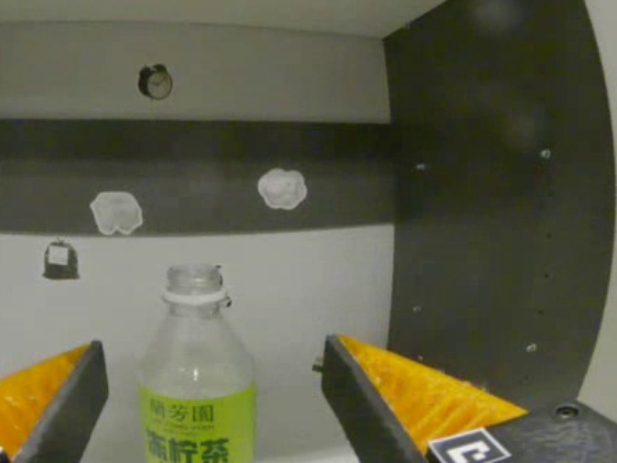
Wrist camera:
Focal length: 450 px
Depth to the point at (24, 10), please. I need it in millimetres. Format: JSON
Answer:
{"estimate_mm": 275}
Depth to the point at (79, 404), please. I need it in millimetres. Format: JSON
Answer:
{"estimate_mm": 115}
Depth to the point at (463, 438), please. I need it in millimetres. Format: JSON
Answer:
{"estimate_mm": 89}
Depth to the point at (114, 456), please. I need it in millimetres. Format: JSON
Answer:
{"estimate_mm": 303}
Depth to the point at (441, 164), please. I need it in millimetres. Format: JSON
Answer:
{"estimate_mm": 386}
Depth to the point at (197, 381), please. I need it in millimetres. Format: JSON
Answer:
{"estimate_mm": 177}
